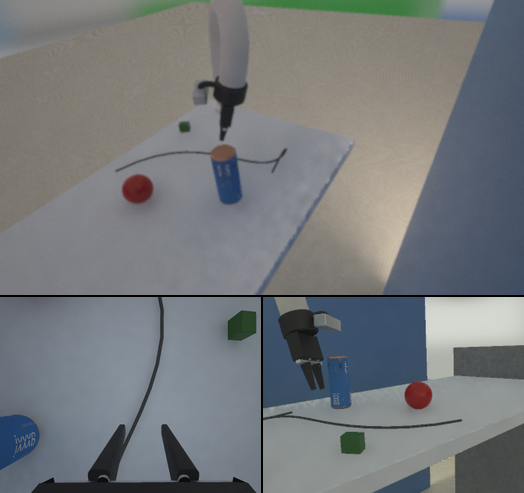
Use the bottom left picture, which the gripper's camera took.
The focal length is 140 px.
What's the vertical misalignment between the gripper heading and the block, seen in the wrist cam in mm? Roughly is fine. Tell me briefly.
It's 103 millimetres up.
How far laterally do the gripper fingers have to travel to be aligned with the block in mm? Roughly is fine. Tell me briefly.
Maybe 134 millimetres to the right.
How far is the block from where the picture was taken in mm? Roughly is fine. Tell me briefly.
Estimated at 184 millimetres.
